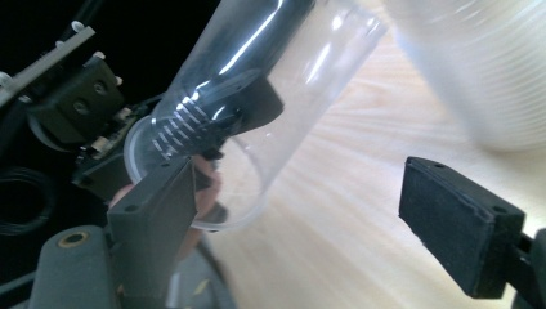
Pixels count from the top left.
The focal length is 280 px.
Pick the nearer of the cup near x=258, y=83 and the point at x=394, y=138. The closer one is the cup near x=258, y=83.
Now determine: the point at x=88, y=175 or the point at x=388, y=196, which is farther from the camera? I'd go with the point at x=388, y=196.
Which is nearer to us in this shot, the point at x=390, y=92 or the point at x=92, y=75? The point at x=92, y=75 sits closer.
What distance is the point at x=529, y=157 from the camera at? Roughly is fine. It's about 158 millimeters away.
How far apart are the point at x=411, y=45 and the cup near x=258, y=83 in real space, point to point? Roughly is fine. Around 83 millimeters.
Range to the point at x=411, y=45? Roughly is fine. Depth: 143 millimeters.
